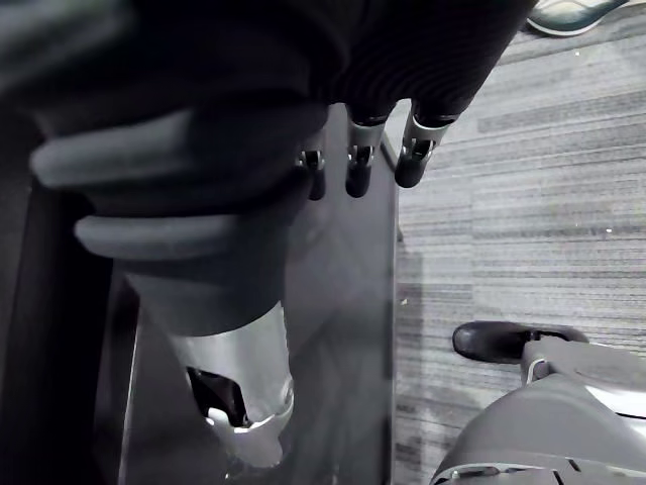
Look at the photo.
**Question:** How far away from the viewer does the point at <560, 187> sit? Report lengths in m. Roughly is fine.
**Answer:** About 0.54 m.

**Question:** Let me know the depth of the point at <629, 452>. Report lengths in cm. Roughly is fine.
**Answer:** Around 10 cm.

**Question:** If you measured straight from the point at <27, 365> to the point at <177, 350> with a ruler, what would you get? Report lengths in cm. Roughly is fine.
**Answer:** Somewhere around 3 cm.

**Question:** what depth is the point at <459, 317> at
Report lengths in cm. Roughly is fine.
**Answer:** Its depth is about 58 cm.

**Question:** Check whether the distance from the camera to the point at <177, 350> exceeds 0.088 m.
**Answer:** no

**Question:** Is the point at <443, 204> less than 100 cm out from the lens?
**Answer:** yes

